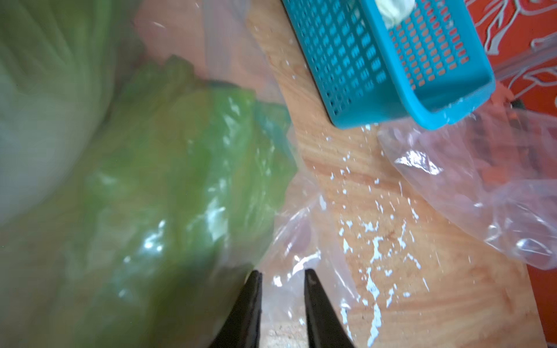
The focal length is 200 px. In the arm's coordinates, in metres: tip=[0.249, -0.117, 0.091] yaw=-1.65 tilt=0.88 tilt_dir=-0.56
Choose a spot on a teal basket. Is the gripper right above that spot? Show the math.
Teal basket: pixel (416, 69)
Spot straight below the gripper: (236, 258)
Error right in the picture ≈ 0.274 m
Error up in the picture ≈ 0.256 m
Picture right, in the arm's axes = (cos(yaw), sin(yaw)) = (cos(-1.65), sin(-1.65)) = (-0.079, -0.997)
Picture up, in the arm's axes = (-sin(yaw), cos(yaw)) = (0.997, -0.079)
Move = error right · picture right + error up · picture up = 0.274 · (-0.079, -0.997) + 0.256 · (0.997, -0.079) = (0.234, -0.293) m
New position = tip + move = (0.249, -0.117) + (0.234, -0.293) = (0.483, -0.410) m
Length of the move = √(0.234² + (-0.293)²) = 0.375 m
Lined up (within 0.02 m)? 0.375 ≥ 0.02, so no
